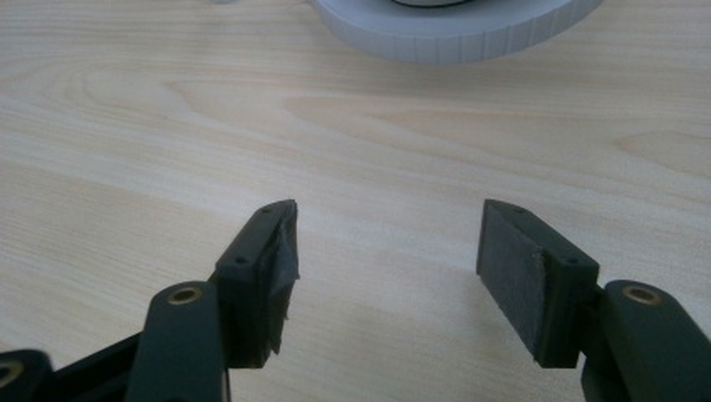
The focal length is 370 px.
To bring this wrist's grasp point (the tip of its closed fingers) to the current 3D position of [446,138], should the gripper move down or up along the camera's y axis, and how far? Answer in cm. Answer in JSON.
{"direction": "up", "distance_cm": 3.3}

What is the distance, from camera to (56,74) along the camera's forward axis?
246 mm

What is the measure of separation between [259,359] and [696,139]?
0.16 m

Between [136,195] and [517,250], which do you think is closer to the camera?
[517,250]

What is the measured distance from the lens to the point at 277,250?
81mm

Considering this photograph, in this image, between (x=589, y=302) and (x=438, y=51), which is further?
(x=438, y=51)

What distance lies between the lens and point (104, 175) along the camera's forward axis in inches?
7.56

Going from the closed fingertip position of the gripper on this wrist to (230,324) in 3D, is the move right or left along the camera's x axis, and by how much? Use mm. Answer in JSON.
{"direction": "left", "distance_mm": 32}

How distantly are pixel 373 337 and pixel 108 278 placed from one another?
123 millimetres

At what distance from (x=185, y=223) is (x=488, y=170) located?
13.4 cm

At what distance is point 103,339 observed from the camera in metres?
0.15

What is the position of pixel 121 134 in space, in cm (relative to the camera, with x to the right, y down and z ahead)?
(-13.1, -3.7, 20.4)

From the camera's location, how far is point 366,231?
143 millimetres

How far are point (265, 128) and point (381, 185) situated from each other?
6.9cm

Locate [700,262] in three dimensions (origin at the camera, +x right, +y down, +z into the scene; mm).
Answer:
(107, 19, 113)

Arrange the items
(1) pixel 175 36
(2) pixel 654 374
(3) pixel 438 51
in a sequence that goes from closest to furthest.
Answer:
1. (2) pixel 654 374
2. (3) pixel 438 51
3. (1) pixel 175 36

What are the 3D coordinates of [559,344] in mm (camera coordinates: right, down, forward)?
(41, 29, 72)

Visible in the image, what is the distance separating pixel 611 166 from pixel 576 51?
0.195ft

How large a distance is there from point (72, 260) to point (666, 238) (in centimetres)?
24.1

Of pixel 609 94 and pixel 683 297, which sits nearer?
pixel 683 297

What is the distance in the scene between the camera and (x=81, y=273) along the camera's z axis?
16.7 centimetres

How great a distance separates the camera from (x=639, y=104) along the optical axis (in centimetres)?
14.1

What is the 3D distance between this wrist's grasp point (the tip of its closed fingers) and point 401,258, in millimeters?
29

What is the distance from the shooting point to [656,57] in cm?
14.8

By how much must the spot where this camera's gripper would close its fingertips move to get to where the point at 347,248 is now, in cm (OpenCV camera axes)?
(-1.2, 1.2, 3.0)

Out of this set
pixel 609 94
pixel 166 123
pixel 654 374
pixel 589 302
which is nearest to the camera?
pixel 654 374

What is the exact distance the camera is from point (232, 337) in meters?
0.07
